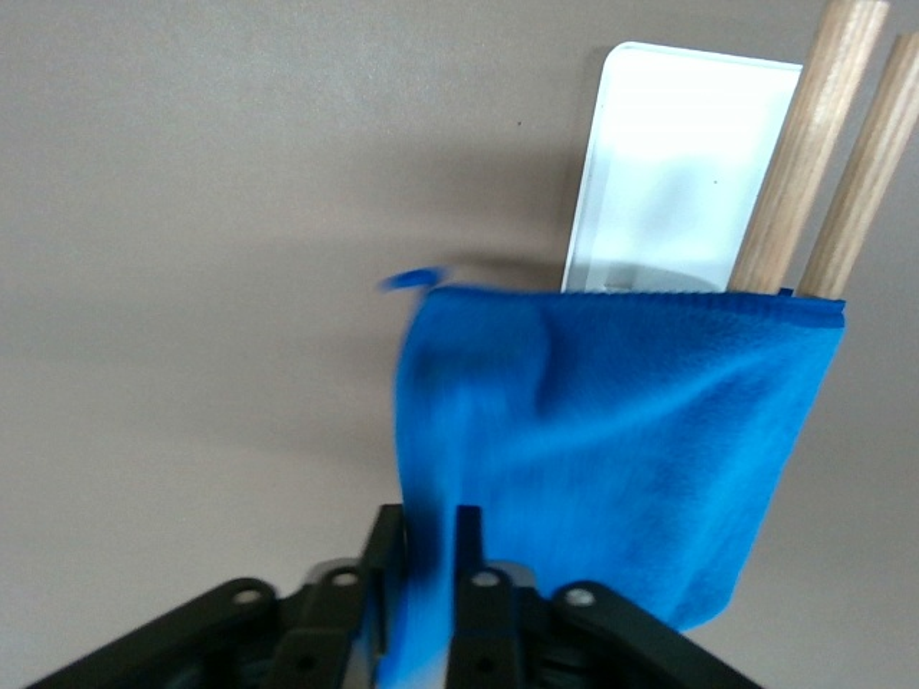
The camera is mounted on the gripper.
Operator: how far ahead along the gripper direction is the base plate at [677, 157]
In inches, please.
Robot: ~5.4 inches
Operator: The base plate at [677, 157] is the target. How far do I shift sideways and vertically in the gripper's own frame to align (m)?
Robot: 0.120 meters to the right, 0.151 meters up
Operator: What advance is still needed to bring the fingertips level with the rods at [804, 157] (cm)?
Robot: ~0.6 centimeters
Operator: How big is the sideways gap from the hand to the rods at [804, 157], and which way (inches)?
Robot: 4.3 inches to the right
